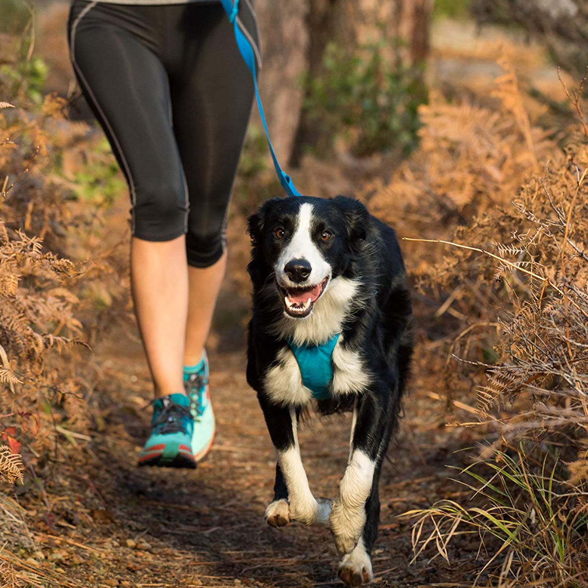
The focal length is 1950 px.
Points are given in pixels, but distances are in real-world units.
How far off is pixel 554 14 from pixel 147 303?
244 inches

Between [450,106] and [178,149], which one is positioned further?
[450,106]

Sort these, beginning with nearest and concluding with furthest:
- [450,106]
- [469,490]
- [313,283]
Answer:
[313,283] < [469,490] < [450,106]

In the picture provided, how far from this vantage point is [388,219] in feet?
35.6

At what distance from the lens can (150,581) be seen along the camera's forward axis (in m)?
6.66

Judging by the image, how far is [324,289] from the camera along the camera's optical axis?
6743 millimetres

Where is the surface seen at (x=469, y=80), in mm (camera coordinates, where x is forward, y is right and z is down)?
(28705, 2593, -3147)

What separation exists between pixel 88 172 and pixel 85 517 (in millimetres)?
4055

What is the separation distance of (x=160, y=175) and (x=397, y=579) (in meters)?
1.86

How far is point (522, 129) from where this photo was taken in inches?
396

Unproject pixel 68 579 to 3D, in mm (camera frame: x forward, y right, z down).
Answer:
(6429, -744, 941)

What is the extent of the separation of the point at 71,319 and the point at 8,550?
3.40 ft

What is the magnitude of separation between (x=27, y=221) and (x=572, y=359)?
3.31m

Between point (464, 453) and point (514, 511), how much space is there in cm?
283

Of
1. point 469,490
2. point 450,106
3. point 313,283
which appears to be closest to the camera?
point 313,283

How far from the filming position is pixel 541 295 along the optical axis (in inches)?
215

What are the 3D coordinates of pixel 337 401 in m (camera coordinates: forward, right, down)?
(6.76, 0.15, 0.37)

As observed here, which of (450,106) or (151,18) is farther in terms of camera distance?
(450,106)

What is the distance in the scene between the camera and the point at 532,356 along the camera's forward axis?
5225mm

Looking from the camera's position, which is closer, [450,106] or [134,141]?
[134,141]

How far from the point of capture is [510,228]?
7665 millimetres

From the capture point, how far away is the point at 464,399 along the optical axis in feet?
32.1

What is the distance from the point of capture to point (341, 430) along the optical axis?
412 inches
